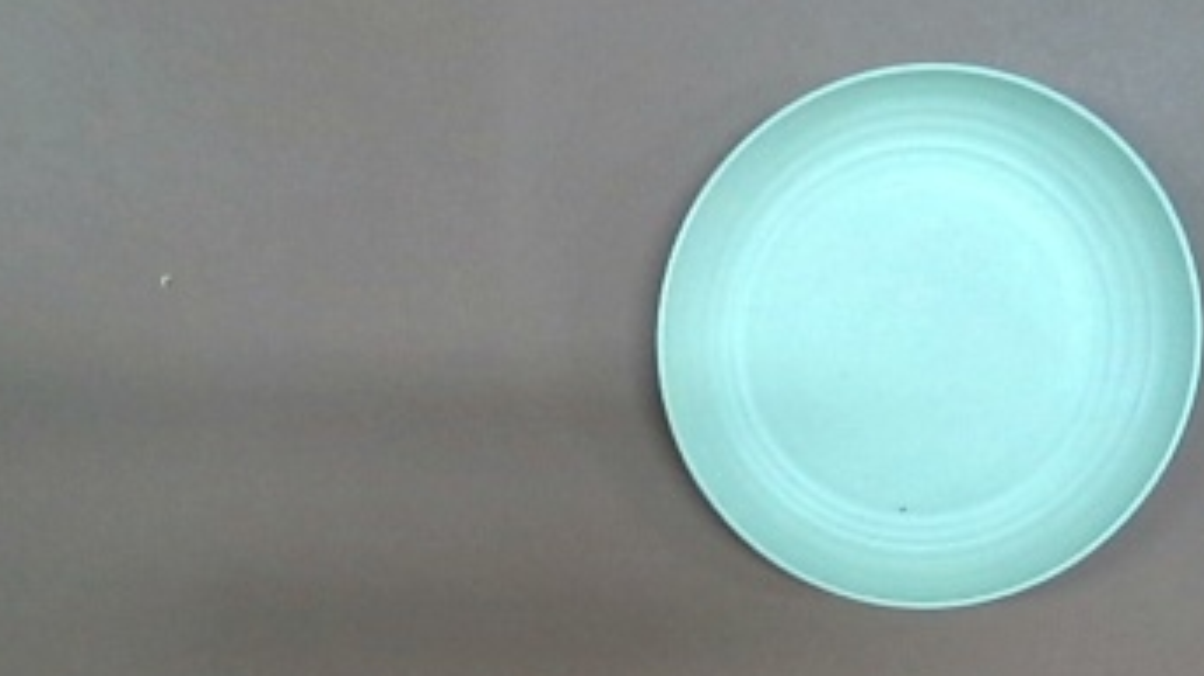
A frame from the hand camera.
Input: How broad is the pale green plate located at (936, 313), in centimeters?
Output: Looks like 22.4 cm.
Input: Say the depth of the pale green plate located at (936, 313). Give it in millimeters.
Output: About 576 mm.
